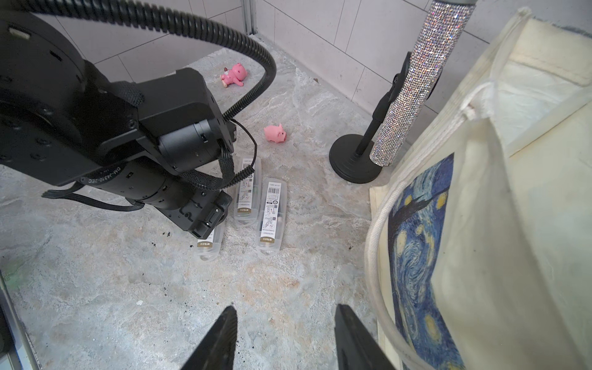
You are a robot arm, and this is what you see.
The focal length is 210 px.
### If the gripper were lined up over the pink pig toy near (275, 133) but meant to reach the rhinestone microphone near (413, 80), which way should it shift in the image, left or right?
right

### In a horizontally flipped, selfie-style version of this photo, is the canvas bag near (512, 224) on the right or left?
left

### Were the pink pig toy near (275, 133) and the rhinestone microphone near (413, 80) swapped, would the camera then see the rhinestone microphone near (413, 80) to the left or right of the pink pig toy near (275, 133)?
left

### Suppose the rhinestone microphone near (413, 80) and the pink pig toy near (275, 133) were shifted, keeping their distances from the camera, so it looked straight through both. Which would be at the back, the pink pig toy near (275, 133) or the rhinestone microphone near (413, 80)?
the pink pig toy

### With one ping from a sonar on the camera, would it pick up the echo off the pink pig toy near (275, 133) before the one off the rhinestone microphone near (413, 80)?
no

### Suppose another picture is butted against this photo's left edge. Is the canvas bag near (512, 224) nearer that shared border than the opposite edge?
no

